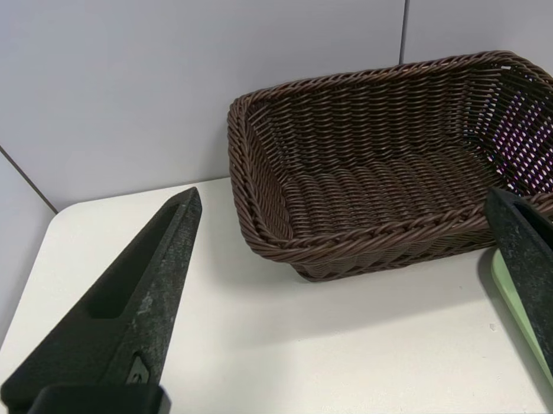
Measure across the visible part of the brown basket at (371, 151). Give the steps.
Actual size ≈ 18.8 cm
Edge pixels: (415, 64), (449, 255)
Size in pixels = √((449 - 415)² + (255 - 64)²) = 194 px
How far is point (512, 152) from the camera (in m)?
0.39
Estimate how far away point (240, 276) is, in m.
0.35
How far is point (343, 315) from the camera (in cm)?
32.1
